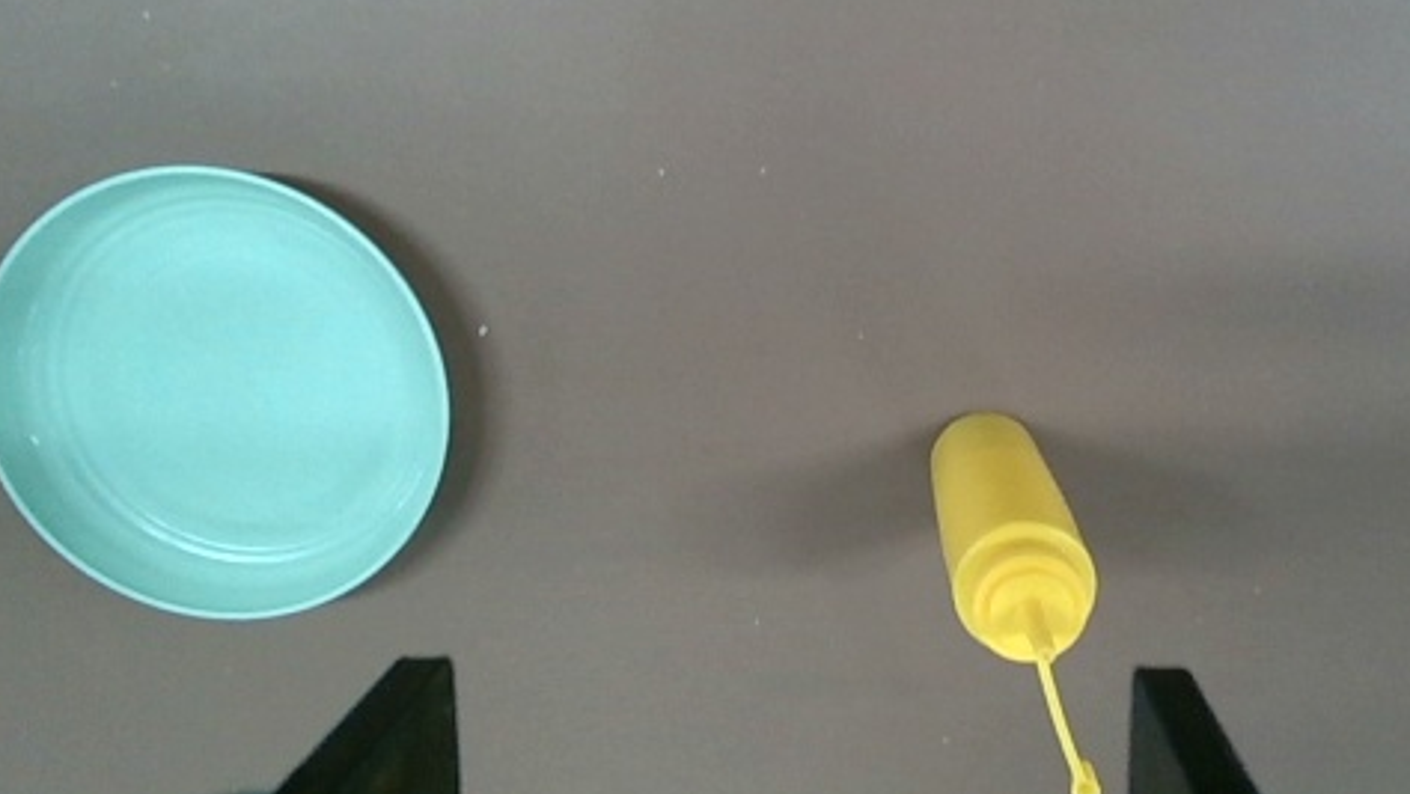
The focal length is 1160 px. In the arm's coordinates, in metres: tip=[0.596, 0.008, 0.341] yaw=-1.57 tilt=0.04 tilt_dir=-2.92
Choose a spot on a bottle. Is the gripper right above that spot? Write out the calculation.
Bottle: at (1012, 536)
Spot straight below the gripper: (839, 289)
Gap right in the image ≈ 0.059 m
Gap up in the image ≈ -0.064 m
Image right, in the arm's axes = (cos(yaw), sin(yaw)) = (cos(-1.57), sin(-1.57)) = (0.001, -1.000)
Image up, in the arm's axes = (-sin(yaw), cos(yaw)) = (1.000, 0.001)
Move = gap right · image right + gap up · image up = 0.059 · (0.001, -1.000) + (-0.064) · (1.000, 0.001) = (-0.064, -0.059) m
Target = tip + move = (0.596, 0.008) + (-0.064, -0.059) = (0.532, -0.051) m
Length of the move = √((-0.064)² + (-0.059)²) = 0.087 m
Lined up (within 0.02 m)? 0.087 ≥ 0.02, so no
